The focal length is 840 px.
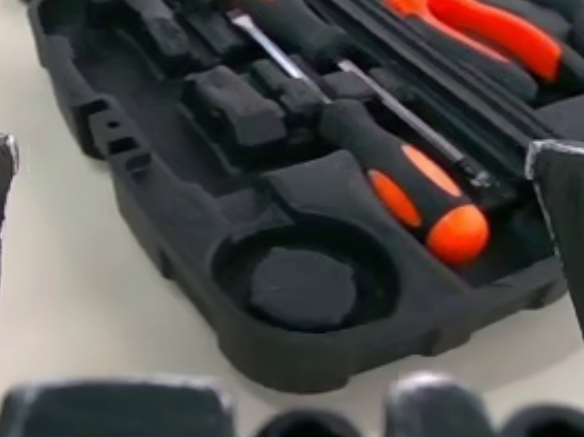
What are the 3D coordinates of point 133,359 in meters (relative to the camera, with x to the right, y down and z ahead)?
(-0.048, 0.042, 0.255)

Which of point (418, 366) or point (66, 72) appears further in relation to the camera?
point (66, 72)

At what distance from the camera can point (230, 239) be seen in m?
0.272

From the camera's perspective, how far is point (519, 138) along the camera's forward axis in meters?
0.316

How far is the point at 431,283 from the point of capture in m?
0.260

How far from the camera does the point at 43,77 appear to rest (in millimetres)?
367

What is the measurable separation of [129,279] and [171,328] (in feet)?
0.083

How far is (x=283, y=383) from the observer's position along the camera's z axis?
247mm

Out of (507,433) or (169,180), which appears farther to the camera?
(169,180)

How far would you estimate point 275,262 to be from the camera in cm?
27.0

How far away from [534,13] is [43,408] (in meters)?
0.385

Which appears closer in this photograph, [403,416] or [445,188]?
[403,416]

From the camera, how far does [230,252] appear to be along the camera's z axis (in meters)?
0.270

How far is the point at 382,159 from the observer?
302mm

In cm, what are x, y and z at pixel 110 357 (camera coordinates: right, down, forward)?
(-5.5, 4.2, 25.5)

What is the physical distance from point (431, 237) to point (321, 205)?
0.037m

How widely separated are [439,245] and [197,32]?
16.9 centimetres

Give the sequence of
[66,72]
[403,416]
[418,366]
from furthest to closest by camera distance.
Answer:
[66,72], [418,366], [403,416]

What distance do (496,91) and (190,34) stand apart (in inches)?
5.54

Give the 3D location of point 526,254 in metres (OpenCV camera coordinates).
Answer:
(0.079, 0.011, 0.295)

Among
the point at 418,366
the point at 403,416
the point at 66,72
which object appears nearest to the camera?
the point at 403,416

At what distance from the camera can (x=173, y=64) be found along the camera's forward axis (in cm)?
36.0

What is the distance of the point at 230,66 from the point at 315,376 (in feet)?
0.590
